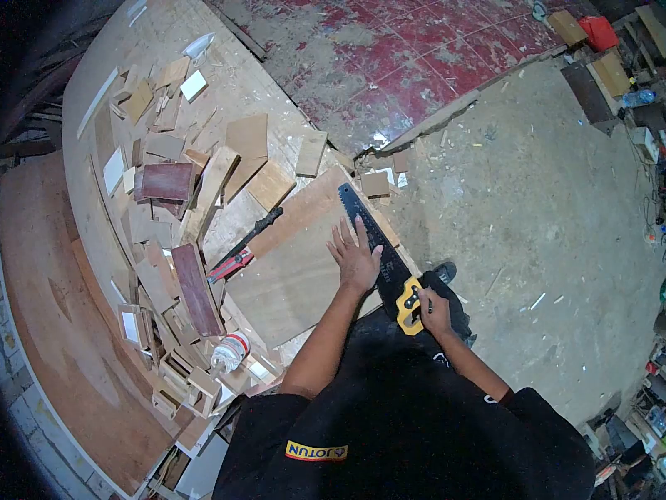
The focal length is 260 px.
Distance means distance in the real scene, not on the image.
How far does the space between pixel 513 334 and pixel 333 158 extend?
1.628 m

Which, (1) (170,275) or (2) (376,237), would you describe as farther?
(1) (170,275)

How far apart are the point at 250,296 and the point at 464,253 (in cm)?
113.2

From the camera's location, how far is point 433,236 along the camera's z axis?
4.278 feet

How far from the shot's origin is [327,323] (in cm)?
48.7

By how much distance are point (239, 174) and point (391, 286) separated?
0.488 metres

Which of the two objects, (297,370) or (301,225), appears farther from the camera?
(301,225)

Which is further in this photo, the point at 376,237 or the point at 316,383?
the point at 376,237

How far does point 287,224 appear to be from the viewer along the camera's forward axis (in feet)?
2.099

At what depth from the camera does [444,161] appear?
119.1 cm

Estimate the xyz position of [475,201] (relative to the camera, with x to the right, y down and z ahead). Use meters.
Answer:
(0.760, -0.273, 1.210)

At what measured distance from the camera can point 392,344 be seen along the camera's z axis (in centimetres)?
50.7

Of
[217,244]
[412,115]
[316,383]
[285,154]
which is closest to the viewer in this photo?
[316,383]

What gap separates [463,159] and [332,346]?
1.202 m

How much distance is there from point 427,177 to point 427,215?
0.672 ft

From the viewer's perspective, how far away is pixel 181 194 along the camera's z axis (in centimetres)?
57.4

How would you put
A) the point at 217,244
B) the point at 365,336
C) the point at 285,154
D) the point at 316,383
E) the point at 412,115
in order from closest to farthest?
the point at 316,383 → the point at 365,336 → the point at 285,154 → the point at 217,244 → the point at 412,115

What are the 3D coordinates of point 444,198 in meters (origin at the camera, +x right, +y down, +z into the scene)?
(0.578, -0.276, 1.236)

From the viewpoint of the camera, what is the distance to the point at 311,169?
23.73 inches

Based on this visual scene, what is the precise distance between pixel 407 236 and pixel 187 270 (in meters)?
1.087

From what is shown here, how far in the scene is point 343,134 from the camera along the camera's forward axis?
1144 mm

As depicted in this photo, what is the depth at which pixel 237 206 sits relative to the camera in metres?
0.653

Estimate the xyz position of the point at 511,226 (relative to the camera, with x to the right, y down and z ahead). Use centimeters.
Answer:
(101.7, -14.8, 120.8)
